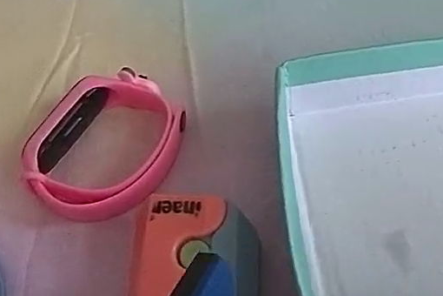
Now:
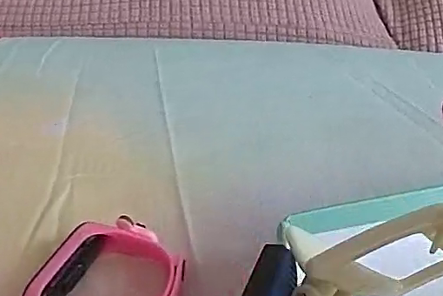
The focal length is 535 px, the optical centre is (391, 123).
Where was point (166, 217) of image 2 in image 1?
[171, 67]
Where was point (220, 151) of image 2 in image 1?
[231, 5]
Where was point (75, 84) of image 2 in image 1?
out of view
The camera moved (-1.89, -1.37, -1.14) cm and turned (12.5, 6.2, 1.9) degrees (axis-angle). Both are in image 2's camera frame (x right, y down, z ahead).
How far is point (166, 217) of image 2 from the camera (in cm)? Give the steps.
In image 1: (171, 67)
Lens distortion: too large to triangulate
Depth by eye ≈ 20.8 cm
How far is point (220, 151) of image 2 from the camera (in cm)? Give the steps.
In image 1: (231, 5)
Lens distortion: too large to triangulate
Depth by eye ≈ 24.0 cm
